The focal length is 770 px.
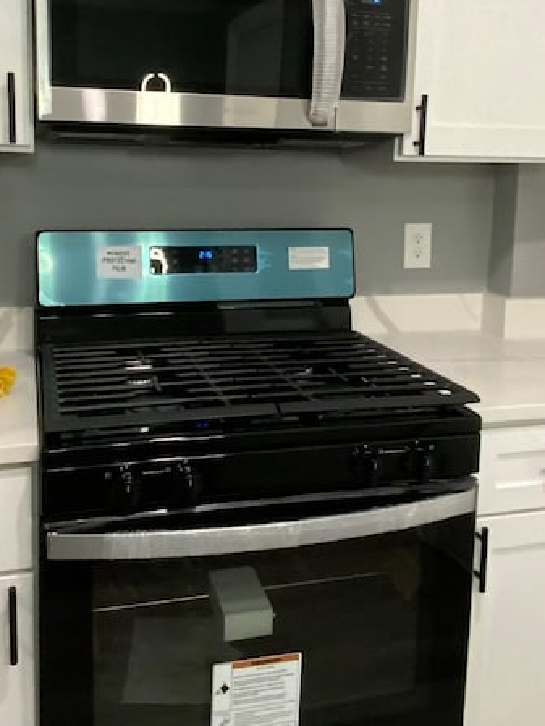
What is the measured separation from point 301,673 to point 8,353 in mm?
946

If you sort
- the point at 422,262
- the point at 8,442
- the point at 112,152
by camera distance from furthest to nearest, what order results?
the point at 422,262 → the point at 112,152 → the point at 8,442

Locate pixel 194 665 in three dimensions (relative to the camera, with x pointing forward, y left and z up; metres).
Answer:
(1.42, 0.14, -0.52)

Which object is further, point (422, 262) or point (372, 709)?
point (422, 262)

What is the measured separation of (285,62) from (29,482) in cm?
95

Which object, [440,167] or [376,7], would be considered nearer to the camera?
[376,7]

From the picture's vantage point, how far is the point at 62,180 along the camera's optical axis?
1.79 meters

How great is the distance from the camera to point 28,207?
1778 mm

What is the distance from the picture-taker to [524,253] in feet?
7.03

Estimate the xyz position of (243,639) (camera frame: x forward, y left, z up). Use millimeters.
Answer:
(1430, 54, -478)

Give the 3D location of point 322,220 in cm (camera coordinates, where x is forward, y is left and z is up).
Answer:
(202, -13, 38)

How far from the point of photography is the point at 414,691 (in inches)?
63.0

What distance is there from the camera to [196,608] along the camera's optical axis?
139 cm

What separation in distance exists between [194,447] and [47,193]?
839 mm

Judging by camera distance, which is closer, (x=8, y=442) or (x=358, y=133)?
(x=8, y=442)

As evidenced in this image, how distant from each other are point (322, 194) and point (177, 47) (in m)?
0.66

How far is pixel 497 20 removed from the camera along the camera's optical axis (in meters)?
1.71

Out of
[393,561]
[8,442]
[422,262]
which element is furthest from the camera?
[422,262]

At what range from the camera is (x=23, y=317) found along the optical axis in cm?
182

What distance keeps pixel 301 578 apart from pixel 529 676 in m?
0.65

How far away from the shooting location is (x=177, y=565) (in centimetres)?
135

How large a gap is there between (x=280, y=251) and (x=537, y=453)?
2.42 feet

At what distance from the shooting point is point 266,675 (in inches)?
57.5
